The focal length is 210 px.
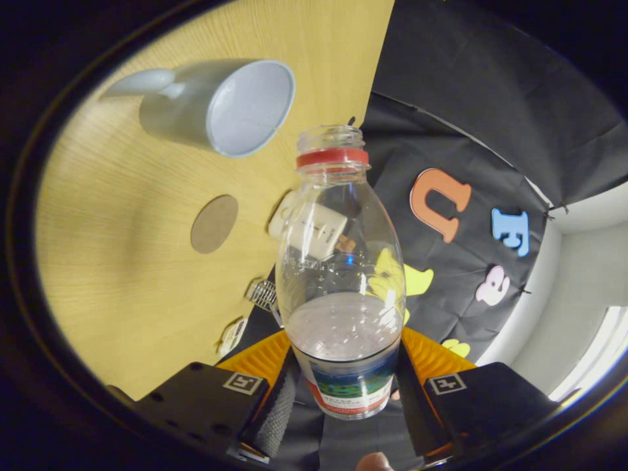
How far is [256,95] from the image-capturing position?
104 mm

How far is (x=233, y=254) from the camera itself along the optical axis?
1.575 feet

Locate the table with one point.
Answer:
[118,275]

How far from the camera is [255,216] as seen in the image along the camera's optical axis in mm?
487

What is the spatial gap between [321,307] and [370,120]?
108.1cm

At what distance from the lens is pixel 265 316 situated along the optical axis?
850 millimetres

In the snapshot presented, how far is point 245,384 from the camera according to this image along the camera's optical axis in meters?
0.065

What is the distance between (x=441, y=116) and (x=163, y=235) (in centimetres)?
122.5

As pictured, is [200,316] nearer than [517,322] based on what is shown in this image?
Yes

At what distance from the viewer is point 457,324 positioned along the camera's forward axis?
85.6cm

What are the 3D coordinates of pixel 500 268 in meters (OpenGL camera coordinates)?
(1.037, -0.208, -0.859)

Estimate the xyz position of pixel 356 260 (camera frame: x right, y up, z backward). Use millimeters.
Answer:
(17, -12, -85)

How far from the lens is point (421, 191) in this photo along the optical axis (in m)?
0.864

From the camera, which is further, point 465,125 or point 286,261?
point 465,125

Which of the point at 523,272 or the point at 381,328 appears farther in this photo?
the point at 523,272

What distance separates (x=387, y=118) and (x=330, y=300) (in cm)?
111.8

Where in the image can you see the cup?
(220, 104)

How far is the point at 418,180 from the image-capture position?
2.836ft

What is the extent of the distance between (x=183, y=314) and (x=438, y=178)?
1.122 metres
